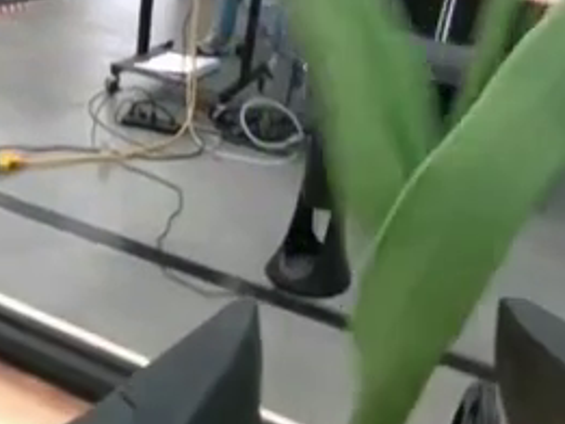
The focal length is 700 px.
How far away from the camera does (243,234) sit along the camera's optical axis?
2.361 metres

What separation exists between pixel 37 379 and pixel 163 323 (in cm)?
151.9

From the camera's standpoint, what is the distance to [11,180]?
243.4cm

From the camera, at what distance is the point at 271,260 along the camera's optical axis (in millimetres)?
2152

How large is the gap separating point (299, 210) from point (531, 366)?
2020 mm

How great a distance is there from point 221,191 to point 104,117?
773 millimetres

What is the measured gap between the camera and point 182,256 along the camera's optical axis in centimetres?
217.6

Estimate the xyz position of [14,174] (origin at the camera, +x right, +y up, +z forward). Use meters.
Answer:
(-0.931, 0.132, 2.483)

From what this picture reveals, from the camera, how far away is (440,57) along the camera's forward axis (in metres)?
2.774

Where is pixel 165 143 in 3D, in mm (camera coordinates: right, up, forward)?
(-476, 281, 2912)

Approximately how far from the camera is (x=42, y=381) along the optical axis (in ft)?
1.212

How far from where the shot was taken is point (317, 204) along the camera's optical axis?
2.046 metres

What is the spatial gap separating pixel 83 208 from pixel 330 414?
115.6 centimetres

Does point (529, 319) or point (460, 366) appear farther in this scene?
point (460, 366)

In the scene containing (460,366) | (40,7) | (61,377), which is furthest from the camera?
(40,7)

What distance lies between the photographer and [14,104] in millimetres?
3013

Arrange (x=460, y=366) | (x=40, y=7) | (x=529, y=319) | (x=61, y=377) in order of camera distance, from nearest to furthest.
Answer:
1. (x=529, y=319)
2. (x=61, y=377)
3. (x=460, y=366)
4. (x=40, y=7)

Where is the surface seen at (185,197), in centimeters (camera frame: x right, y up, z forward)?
(-34.5, 5.1, 253.4)

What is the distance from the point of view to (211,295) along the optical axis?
79.68 inches

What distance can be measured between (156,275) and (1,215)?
0.577 meters

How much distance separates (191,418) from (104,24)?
14.809ft

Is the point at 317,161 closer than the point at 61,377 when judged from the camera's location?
No
